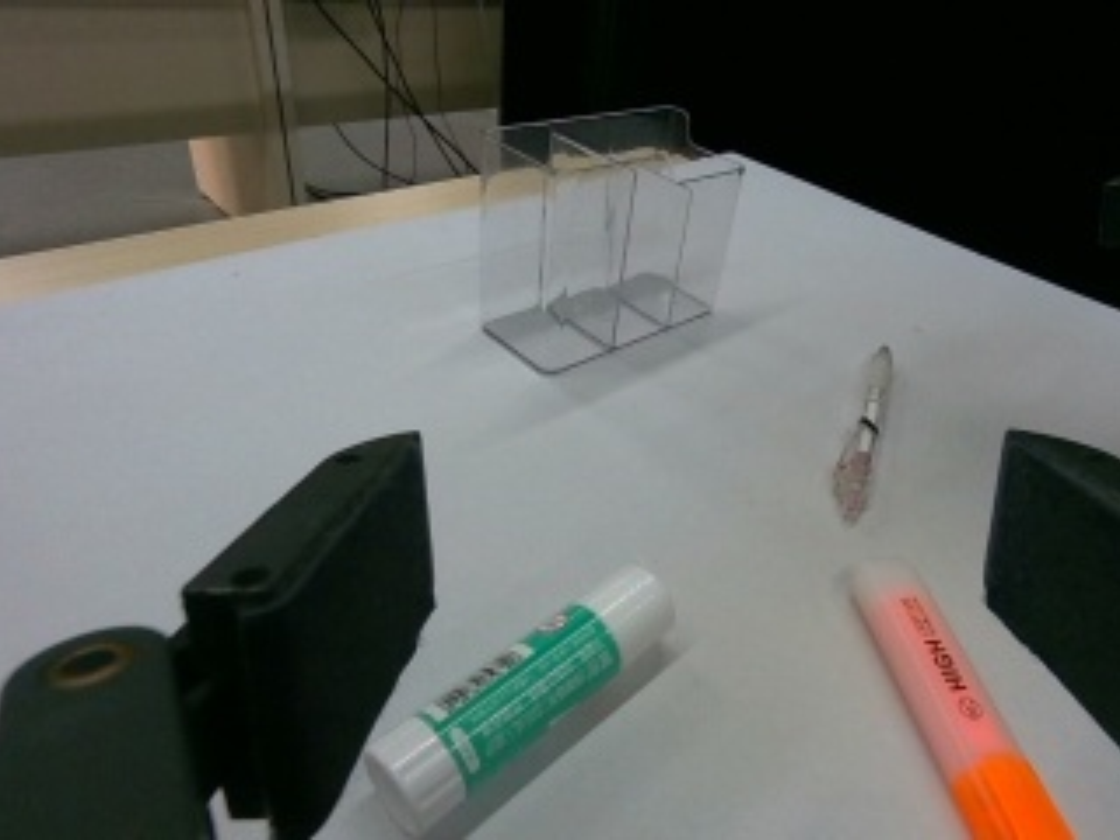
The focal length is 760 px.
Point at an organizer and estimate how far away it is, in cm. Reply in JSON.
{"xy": [607, 197], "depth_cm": 34.3}
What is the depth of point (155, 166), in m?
2.125
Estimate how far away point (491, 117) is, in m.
1.865
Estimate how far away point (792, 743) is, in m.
0.229
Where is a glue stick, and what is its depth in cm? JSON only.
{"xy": [453, 743], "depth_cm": 19.1}
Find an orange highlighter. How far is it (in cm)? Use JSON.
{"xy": [999, 792], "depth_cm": 21.0}
